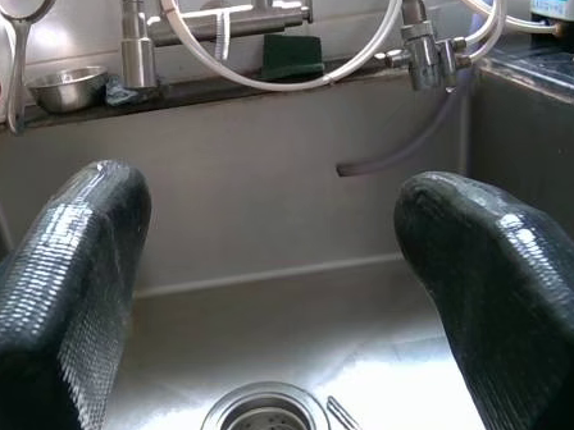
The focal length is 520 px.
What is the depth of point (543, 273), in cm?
6.3
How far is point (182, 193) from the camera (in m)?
0.561
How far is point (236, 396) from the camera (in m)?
0.453
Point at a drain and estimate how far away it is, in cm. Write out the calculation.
Pixel: (270, 422)
Endpoints: (204, 423), (328, 423)
Span in pixels = 328 - 204 = 124 px
Physical span ≈ 10.3 cm
Depth = focal length · physical span / span in pixels = 520 · 10.3 / 124 = 43.2 cm
